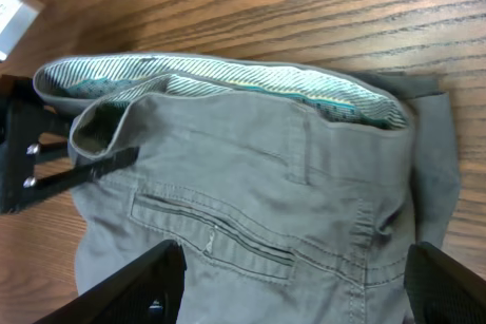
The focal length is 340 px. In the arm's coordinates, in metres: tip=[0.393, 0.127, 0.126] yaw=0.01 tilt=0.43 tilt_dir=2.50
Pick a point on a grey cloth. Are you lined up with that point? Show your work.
Grey cloth: pixel (277, 187)
Going straight down, the gripper lands at: (363, 158)
Offset right in the image ≈ -0.057 m
Offset up in the image ≈ -0.026 m
Image right, in the arm's axes = (cos(yaw), sin(yaw)) = (cos(0.01), sin(0.01)) = (1.000, 0.010)
Image up, in the arm's axes = (-sin(yaw), cos(yaw)) = (-0.010, 1.000)
Move = offset right × image right + offset up × image up = -0.057 × (1.000, 0.010) + (-0.026) × (-0.010, 1.000) = (-0.057, -0.027) m
New position = tip + move = (0.393, 0.127) + (-0.057, -0.027) = (0.336, 0.100) m
Length of the move = √((-0.057)² + (-0.027)²) = 0.063 m
Lined up (within 0.02 m)? 0.063 ≥ 0.02, so no
